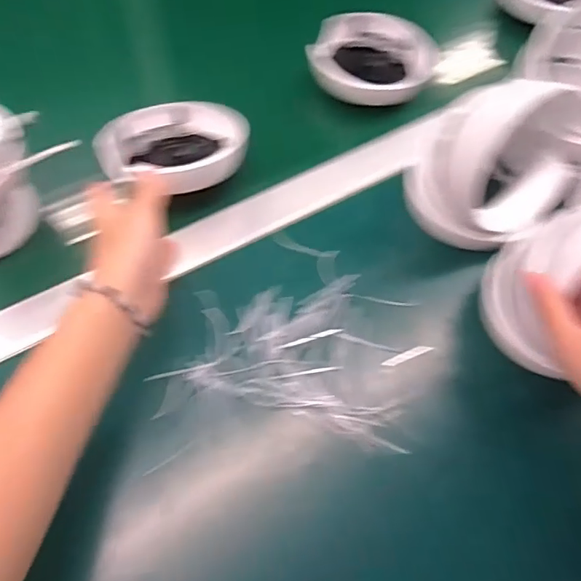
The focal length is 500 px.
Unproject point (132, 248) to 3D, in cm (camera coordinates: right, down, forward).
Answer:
(-9.9, -2.6, 31.1)

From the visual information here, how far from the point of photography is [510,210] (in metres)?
0.452

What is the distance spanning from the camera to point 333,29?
1.733 ft

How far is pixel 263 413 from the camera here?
0.360 meters

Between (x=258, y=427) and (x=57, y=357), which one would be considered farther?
(x=258, y=427)

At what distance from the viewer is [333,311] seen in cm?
40.1

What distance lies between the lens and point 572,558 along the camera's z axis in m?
0.328

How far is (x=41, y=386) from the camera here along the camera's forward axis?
0.268 metres

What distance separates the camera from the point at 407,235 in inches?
17.28

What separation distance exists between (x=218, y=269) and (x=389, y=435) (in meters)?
0.188

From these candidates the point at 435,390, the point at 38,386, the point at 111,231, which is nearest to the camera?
the point at 38,386

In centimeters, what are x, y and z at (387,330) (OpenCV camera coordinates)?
(7.8, 3.3, 40.1)

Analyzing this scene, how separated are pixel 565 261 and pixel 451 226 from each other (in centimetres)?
10.6

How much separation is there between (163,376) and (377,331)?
17.0 centimetres

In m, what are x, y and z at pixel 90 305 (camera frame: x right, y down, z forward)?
(-0.115, 0.009, 0.286)

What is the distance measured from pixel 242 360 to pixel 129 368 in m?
0.082

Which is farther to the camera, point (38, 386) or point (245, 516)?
point (245, 516)

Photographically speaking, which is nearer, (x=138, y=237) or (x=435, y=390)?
(x=138, y=237)

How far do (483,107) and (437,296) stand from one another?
153 mm

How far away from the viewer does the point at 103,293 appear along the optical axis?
291mm

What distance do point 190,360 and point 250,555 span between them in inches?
5.52

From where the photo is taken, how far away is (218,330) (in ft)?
1.273

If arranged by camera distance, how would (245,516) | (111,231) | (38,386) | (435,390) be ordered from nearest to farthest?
(38,386), (111,231), (245,516), (435,390)
